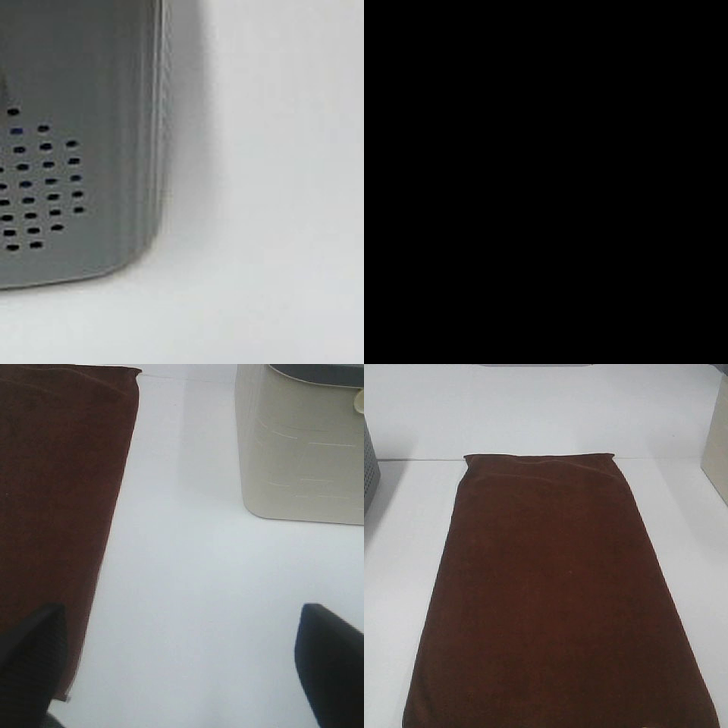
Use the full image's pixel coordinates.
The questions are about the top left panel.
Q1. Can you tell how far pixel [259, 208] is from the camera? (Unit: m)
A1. 0.490 meters

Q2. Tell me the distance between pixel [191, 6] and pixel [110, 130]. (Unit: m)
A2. 0.255 meters

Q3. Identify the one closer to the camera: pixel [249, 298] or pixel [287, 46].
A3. pixel [249, 298]

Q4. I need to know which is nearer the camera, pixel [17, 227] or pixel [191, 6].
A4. pixel [17, 227]

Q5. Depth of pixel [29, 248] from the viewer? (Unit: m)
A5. 0.421 meters

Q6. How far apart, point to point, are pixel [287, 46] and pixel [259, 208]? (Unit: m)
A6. 0.140 meters

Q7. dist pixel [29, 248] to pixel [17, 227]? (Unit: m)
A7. 0.016 meters

